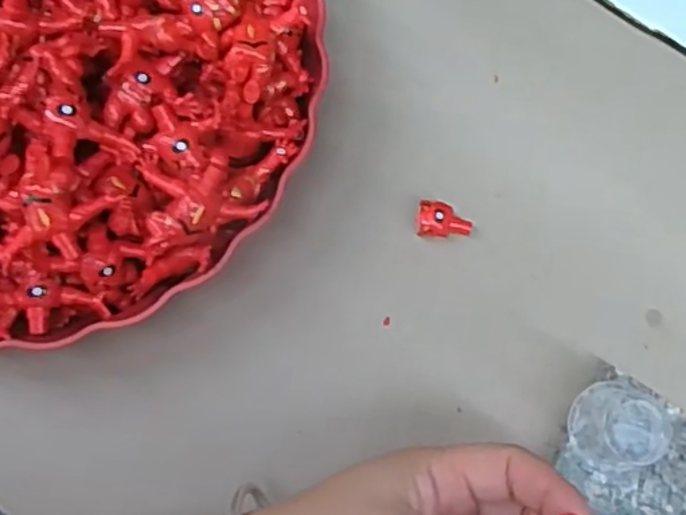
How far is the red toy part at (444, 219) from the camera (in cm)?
35.7
